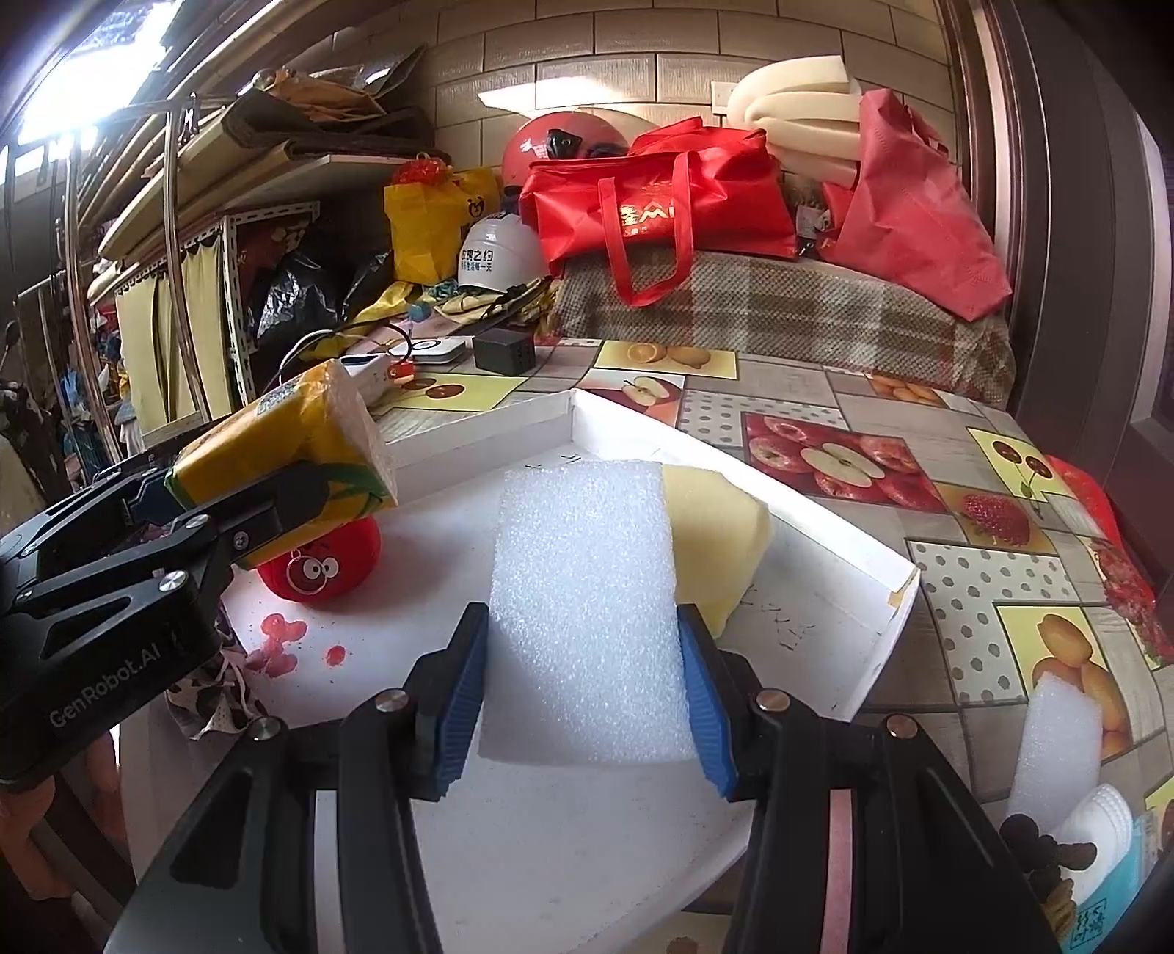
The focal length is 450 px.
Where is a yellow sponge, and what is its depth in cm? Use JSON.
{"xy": [716, 536], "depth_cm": 16.1}
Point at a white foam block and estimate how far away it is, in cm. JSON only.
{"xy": [588, 610], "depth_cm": 11.2}
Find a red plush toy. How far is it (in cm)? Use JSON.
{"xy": [323, 562], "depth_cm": 17.8}
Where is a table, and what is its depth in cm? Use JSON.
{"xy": [844, 412], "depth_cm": 38.2}
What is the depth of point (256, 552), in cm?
10.6
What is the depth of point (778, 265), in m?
0.53
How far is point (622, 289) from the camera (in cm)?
60.3
